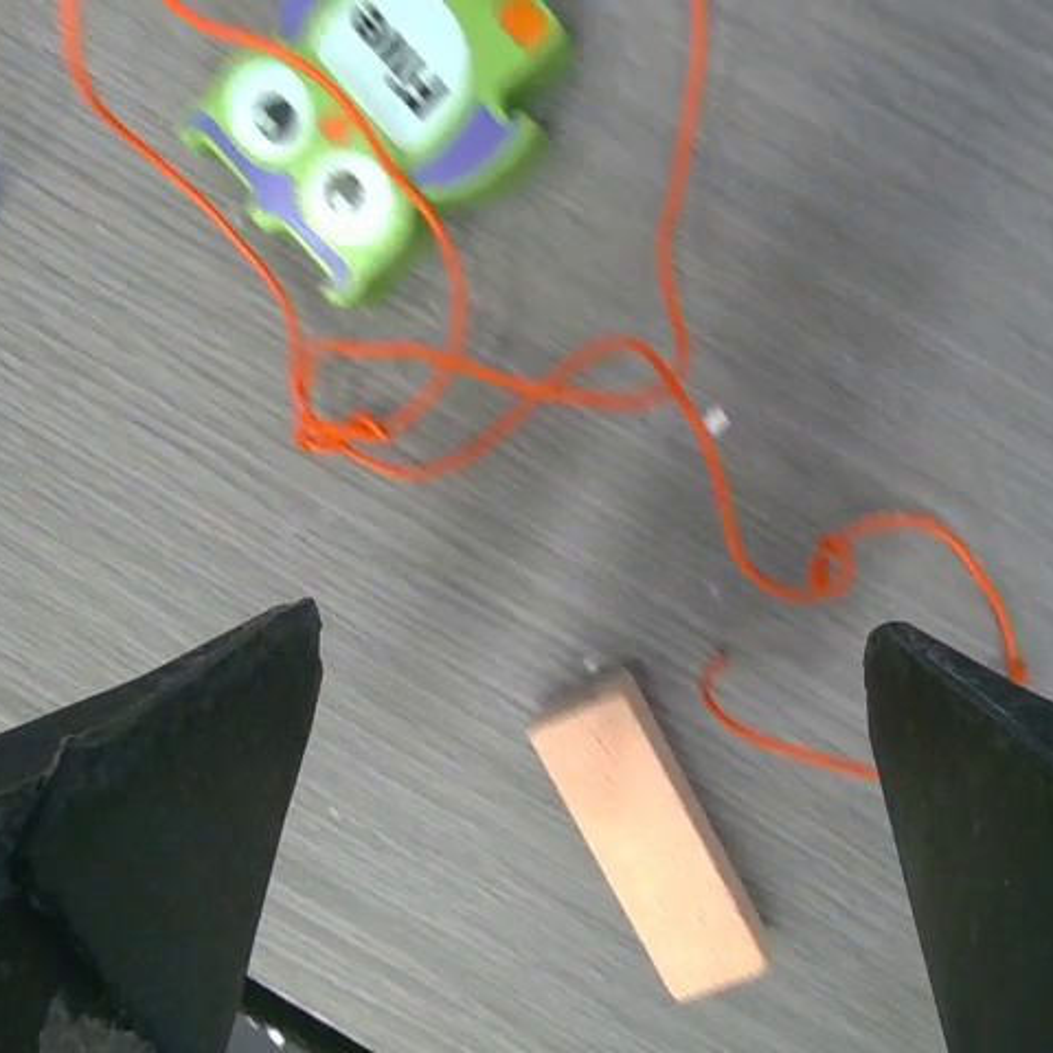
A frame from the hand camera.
If the wooden block at [604, 751] is towed to the right on screen, is it being pulled toward the owl toy at [435, 64]?
no

Viewing this photo on a small screen that starts at the top and scrolls down, which of the owl toy at [435, 64] or the wooden block at [604, 751] comes into view first?
the owl toy

Along the camera's left-right direction, which way would the wooden block at [604, 751] have to move to get closer to the owl toy at [435, 64]: right or left?
left

Looking from the bottom of the picture upward, is the owl toy at [435, 64] seen earlier than the wooden block at [604, 751]?
no

